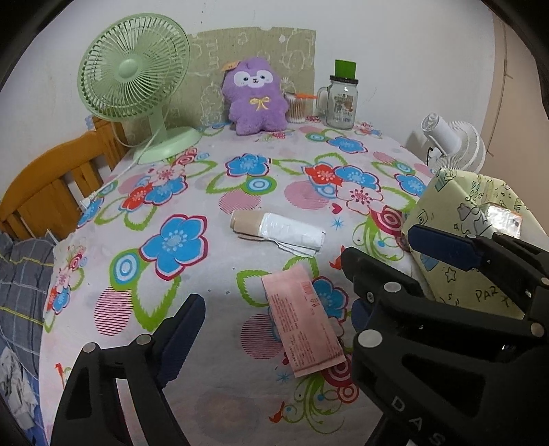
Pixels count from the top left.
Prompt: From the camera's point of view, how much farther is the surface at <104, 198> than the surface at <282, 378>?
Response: The surface at <104, 198> sits 15.9 centimetres further back.

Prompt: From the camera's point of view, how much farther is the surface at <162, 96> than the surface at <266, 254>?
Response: The surface at <162, 96> sits 6.7 centimetres further back.

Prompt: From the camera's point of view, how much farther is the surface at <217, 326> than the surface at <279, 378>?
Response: The surface at <217, 326> sits 2.8 centimetres further back.

